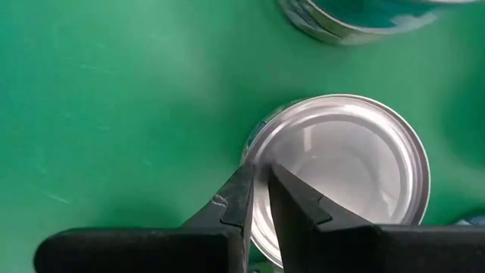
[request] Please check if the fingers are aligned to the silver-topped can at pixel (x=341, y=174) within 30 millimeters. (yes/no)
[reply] No
